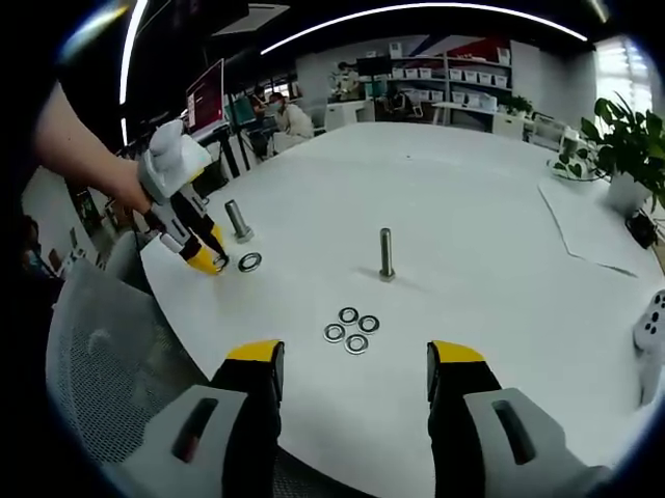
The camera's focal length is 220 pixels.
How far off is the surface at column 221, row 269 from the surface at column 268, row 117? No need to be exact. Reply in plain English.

The distance is about 2.64 meters.

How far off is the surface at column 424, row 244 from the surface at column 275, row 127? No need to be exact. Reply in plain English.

The distance is about 2.70 meters.

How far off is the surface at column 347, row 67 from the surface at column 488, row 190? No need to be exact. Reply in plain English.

The distance is about 5.04 meters.

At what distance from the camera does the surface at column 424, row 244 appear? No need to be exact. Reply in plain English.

The camera is 0.26 meters from the surface at column 424, row 244.

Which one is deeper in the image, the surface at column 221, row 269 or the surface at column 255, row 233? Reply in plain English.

The surface at column 255, row 233, it's more distant.

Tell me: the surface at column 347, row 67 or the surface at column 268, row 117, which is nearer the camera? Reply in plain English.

The surface at column 268, row 117 is the nearer one.

